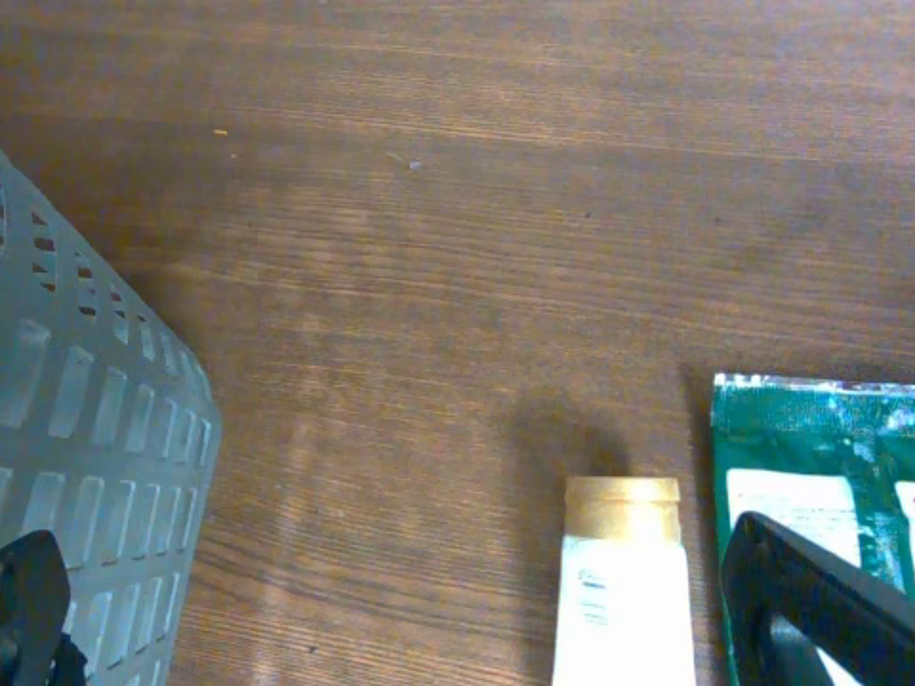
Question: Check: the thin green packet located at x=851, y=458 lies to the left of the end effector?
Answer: No.

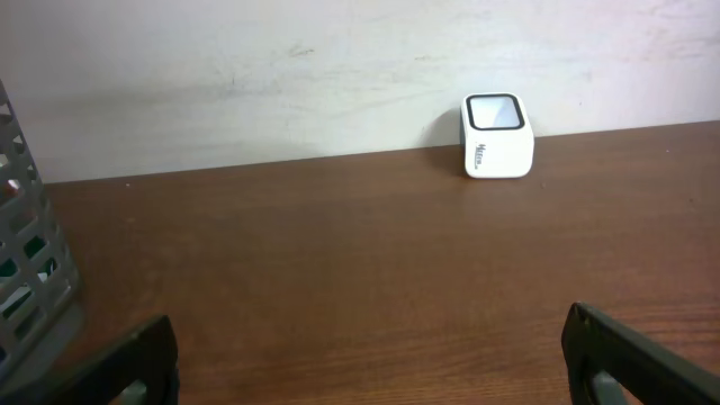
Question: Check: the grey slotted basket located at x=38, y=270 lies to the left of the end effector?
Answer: Yes.

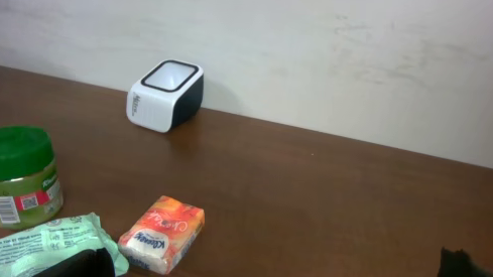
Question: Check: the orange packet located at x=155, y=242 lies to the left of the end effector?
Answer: Yes.

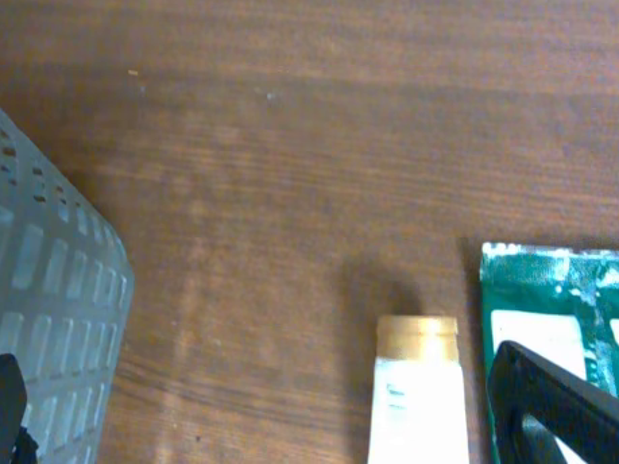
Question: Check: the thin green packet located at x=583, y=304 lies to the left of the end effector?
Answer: No.

